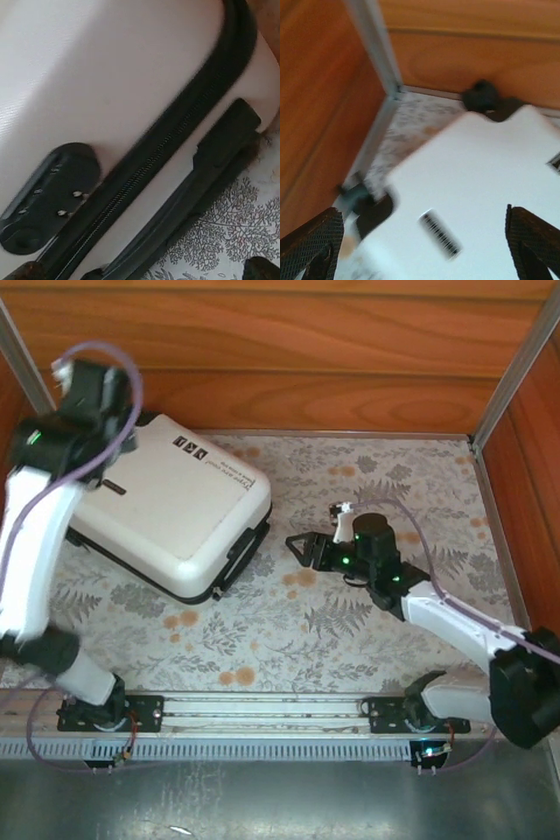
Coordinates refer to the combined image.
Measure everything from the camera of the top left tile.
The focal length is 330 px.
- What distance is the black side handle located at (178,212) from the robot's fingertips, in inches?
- 5.6 in.
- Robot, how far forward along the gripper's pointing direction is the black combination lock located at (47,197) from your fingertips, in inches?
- The black combination lock located at (47,197) is 3.3 in ahead.
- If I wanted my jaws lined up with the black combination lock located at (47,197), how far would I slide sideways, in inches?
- Should be 2.0 in to the left.
